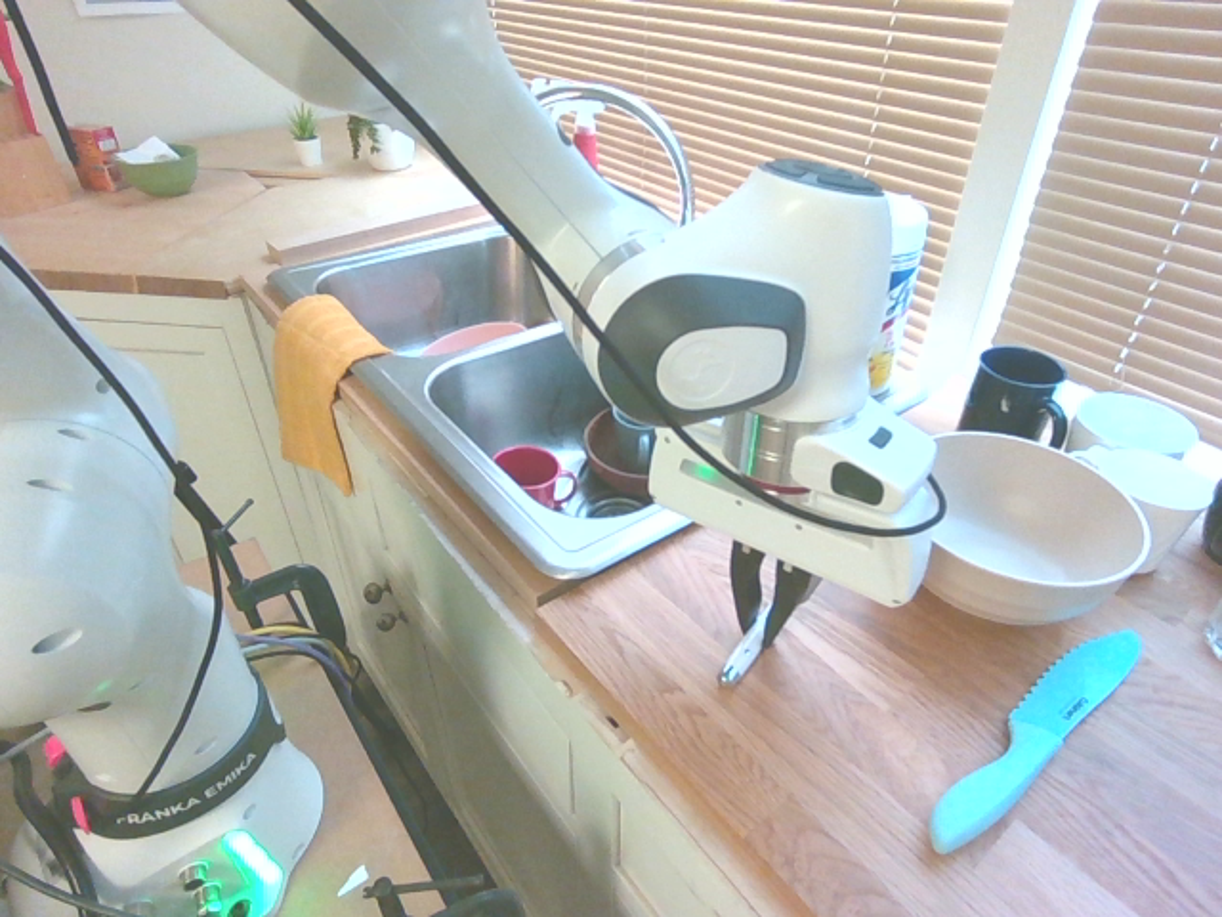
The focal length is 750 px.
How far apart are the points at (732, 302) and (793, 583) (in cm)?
24.0
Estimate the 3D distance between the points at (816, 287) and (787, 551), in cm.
19.3
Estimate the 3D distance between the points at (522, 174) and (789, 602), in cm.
33.5
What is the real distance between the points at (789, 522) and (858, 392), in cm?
10.4
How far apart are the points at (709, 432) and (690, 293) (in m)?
0.166
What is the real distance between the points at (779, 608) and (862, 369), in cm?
19.8
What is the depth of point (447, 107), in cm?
36.9
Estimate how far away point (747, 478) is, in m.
0.485
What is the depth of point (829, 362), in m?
0.410
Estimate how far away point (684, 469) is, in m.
0.536
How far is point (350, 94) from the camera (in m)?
0.295
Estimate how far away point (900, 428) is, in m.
0.458
